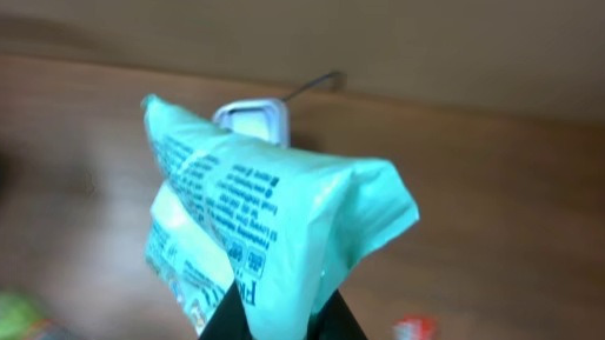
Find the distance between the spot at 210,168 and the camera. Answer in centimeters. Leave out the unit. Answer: 9.3
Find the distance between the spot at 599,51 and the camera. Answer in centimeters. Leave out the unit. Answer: 42.2
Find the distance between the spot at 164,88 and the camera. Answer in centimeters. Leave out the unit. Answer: 63.6
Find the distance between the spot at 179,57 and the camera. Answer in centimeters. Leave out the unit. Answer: 59.1
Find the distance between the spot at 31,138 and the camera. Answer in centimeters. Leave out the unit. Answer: 61.7
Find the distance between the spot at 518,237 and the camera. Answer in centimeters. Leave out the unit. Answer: 49.7
